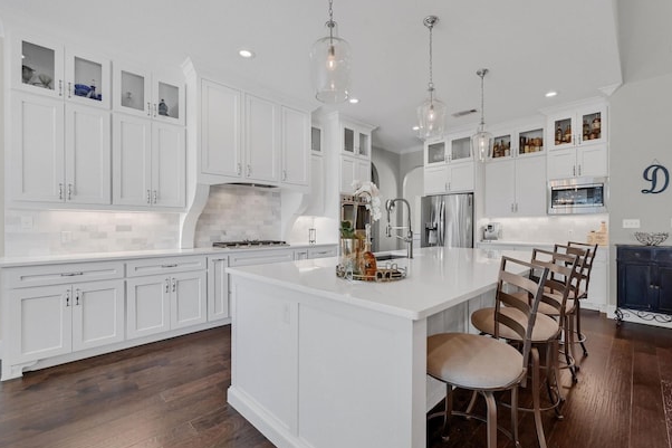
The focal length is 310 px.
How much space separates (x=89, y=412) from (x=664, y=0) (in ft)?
17.7

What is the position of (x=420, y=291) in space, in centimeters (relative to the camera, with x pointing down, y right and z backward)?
(30, 38, -140)

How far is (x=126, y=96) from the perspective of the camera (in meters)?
3.28

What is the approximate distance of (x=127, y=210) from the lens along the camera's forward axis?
326 cm

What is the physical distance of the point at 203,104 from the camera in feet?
11.6

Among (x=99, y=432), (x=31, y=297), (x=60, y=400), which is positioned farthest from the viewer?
(x=31, y=297)

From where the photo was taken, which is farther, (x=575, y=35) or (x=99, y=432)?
(x=575, y=35)

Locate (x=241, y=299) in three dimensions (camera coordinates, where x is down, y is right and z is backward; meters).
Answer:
(0.49, -0.60, -2.02)

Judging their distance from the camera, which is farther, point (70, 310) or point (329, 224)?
point (329, 224)

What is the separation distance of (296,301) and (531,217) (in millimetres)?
4792

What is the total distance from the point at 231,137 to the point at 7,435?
3029 mm

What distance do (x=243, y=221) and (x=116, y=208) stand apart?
5.01ft

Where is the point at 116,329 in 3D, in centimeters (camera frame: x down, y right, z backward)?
(96, -199, -289)

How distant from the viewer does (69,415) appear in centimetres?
197

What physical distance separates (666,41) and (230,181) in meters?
4.86

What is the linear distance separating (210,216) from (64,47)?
2061 millimetres

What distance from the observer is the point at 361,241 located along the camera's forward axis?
1.72 meters

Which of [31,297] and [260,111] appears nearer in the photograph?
[31,297]

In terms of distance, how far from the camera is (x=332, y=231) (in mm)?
4986

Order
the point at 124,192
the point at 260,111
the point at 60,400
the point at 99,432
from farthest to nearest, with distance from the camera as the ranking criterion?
the point at 260,111 > the point at 124,192 > the point at 60,400 > the point at 99,432

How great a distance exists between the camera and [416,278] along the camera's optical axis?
5.68 feet

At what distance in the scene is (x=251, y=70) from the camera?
351 cm

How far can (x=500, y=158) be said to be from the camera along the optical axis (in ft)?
17.0
